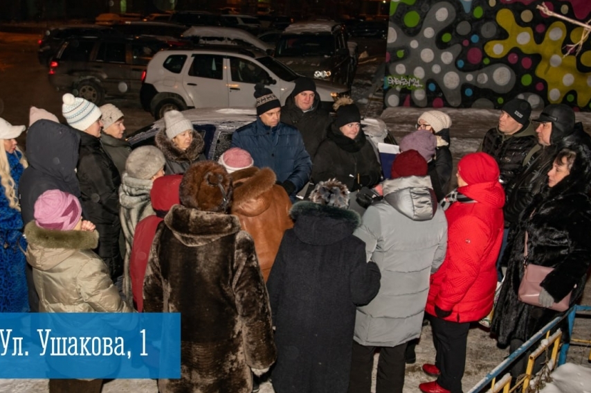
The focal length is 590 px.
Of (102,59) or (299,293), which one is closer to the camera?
(299,293)

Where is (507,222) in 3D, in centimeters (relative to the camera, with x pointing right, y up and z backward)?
(206, -25, -576)

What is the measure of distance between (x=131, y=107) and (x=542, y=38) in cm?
1047

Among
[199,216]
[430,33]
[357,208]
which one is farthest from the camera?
[430,33]

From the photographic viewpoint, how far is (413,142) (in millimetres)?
5328

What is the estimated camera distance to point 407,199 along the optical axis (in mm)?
3775

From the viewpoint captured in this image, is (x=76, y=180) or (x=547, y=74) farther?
(x=547, y=74)

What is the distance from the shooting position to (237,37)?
65.7 ft

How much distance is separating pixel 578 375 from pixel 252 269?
327 cm

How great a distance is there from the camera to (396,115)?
47.9 ft

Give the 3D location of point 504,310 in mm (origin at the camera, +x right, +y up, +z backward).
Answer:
(1633, -892, -4630)

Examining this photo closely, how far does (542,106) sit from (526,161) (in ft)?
34.8

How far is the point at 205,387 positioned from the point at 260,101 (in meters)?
3.17

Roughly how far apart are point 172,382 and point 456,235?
2124mm

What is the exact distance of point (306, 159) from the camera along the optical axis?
583 cm

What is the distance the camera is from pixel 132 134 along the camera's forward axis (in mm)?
7748

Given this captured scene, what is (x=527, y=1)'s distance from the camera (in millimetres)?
14243

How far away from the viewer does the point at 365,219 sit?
3.85 metres

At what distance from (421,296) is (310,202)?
3.77 ft

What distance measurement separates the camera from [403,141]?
5.42m

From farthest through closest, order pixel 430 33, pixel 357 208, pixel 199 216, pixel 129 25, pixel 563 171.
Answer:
pixel 129 25
pixel 430 33
pixel 357 208
pixel 563 171
pixel 199 216

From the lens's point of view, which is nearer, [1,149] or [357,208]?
[1,149]

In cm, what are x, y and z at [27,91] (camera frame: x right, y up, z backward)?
(-780, 304, -1702)
